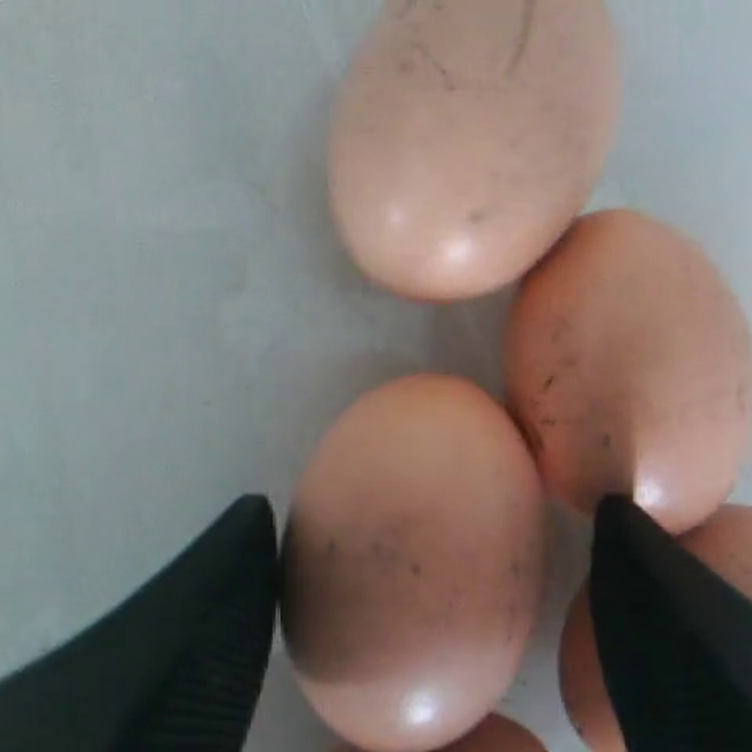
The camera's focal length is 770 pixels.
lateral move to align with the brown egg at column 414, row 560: Left by 4 millimeters.
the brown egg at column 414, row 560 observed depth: 102 millimeters.
